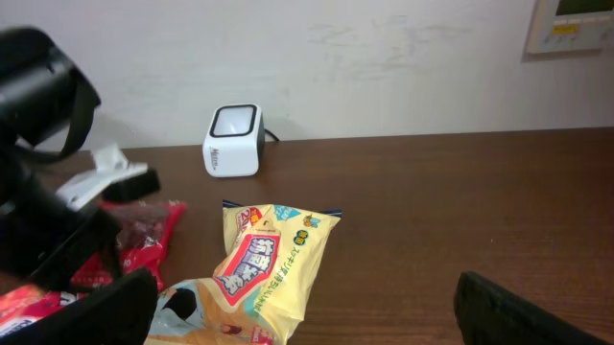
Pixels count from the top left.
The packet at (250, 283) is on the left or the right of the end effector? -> Should be left.
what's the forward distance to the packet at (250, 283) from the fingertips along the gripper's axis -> It's 4.9 inches.
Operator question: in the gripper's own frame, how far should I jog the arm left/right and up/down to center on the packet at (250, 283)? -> The gripper should go 1.8 inches to the left and 4.8 inches down.
